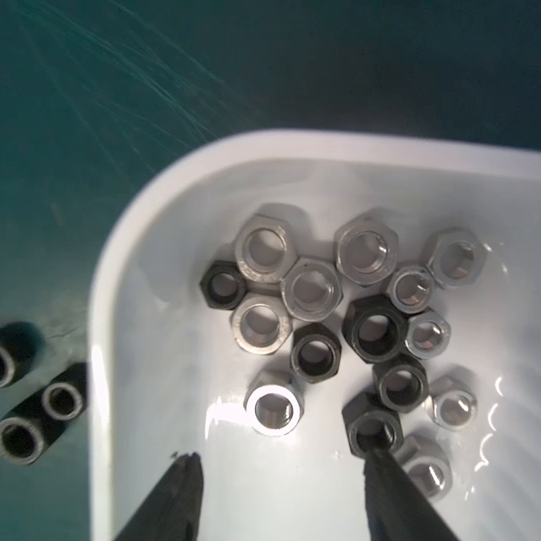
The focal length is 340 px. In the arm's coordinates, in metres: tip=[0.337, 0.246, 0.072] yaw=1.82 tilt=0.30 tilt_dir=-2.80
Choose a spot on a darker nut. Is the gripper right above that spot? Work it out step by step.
Darker nut: at (317, 349)
Spot straight below the gripper: (278, 399)
Error right in the image ≈ 0.017 m
Error up in the image ≈ 0.021 m
Image right, in the arm's axes = (cos(yaw), sin(yaw)) = (cos(1.82), sin(1.82)) = (-0.247, 0.969)
Image up, in the arm's axes = (-sin(yaw), cos(yaw)) = (-0.969, -0.247)
Move = error right × image right + error up × image up = 0.017 × (-0.247, 0.969) + 0.021 × (-0.969, -0.247) = (-0.025, 0.011) m
Goal = tip + move = (0.337, 0.246) + (-0.025, 0.011) = (0.312, 0.257) m
Distance to move = √((-0.025)² + 0.011²) = 0.027 m
Lined up (within 0.02 m)? 0.027 ≥ 0.02, so no
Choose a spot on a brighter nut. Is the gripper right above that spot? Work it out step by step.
Brighter nut: at (263, 244)
Spot straight below the gripper: (278, 399)
Error right in the image ≈ -0.007 m
Error up in the image ≈ 0.062 m
Image right, in the arm's axes = (cos(yaw), sin(yaw)) = (cos(1.82), sin(1.82)) = (-0.247, 0.969)
Image up, in the arm's axes = (-sin(yaw), cos(yaw)) = (-0.969, -0.247)
Move = error right × image right + error up × image up = -0.007 × (-0.247, 0.969) + 0.062 × (-0.969, -0.247) = (-0.058, -0.022) m
Goal = tip + move = (0.337, 0.246) + (-0.058, -0.022) = (0.279, 0.224) m
Distance to move = √((-0.058)² + (-0.022)²) = 0.062 m
Lined up (within 0.02 m)? 0.062 ≥ 0.02, so no
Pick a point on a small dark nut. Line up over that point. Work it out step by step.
Small dark nut: at (223, 282)
Spot straight below the gripper: (278, 399)
Error right in the image ≈ -0.023 m
Error up in the image ≈ 0.047 m
Image right, in the arm's axes = (cos(yaw), sin(yaw)) = (cos(1.82), sin(1.82)) = (-0.247, 0.969)
Image up, in the arm's axes = (-sin(yaw), cos(yaw)) = (-0.969, -0.247)
Move = error right × image right + error up × image up = -0.023 × (-0.247, 0.969) + 0.047 × (-0.969, -0.247) = (-0.040, -0.034) m
Goal = tip + move = (0.337, 0.246) + (-0.040, -0.034) = (0.297, 0.212) m
Distance to move = √((-0.040)² + (-0.034)²) = 0.052 m
Lined up already (within 0.02 m)? 0.052 ≥ 0.02, so no
